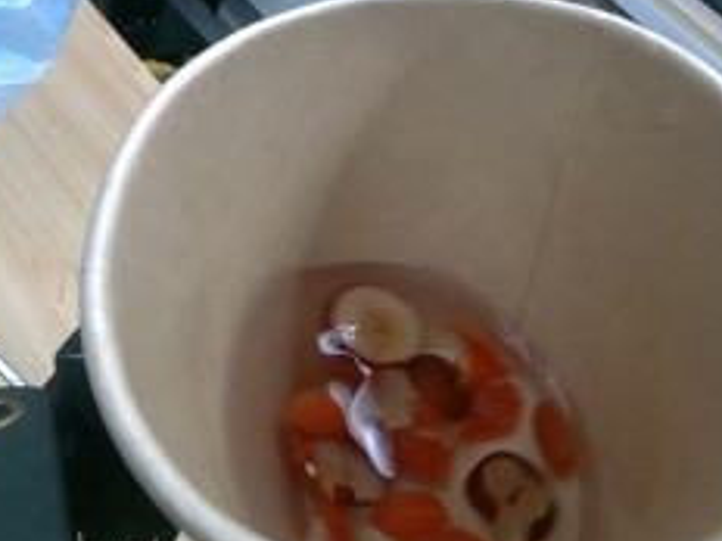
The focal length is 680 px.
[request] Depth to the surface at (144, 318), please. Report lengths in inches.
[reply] Depth: 3.2 in.
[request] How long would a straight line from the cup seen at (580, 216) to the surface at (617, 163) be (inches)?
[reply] Close to 0.7 in.
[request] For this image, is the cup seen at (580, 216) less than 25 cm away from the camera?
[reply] yes
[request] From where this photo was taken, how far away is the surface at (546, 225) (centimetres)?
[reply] Around 13.1 cm.
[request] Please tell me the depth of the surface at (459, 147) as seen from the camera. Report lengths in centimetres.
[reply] Maybe 12.9 cm.
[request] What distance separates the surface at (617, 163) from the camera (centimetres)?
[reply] The depth is 10.7 cm.
